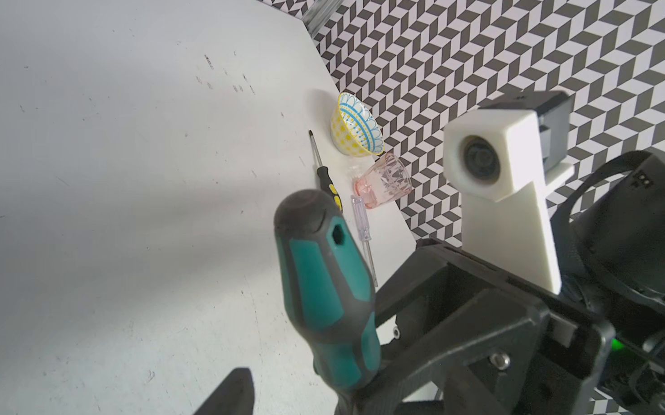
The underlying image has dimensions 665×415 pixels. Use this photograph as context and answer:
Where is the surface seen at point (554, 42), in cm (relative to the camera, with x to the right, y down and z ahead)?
(38.5, -27.2, 52.1)

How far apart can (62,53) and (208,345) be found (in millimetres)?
283

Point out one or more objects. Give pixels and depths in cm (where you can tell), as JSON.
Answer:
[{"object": "handle", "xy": [321, 282]}, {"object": "black-and-yellow screwdriver", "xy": [327, 179], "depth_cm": 46.7}]

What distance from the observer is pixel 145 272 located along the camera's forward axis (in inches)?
9.85

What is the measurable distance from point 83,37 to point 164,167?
145 millimetres

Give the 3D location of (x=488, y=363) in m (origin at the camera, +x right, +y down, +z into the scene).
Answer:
(0.067, 0.063, 0.133)

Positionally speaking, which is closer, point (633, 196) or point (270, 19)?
point (633, 196)

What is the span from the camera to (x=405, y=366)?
12.1 centimetres

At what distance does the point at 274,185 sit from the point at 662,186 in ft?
1.156

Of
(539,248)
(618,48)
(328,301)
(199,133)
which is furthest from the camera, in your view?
(618,48)

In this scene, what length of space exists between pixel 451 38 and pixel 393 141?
0.223 meters

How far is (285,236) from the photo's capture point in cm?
8.9

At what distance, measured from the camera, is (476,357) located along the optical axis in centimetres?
12.4

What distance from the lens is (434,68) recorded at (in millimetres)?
629

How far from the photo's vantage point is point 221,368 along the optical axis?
264 mm

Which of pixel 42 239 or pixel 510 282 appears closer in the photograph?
pixel 510 282

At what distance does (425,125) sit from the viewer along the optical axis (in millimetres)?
661

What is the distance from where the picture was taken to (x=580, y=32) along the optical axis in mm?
501
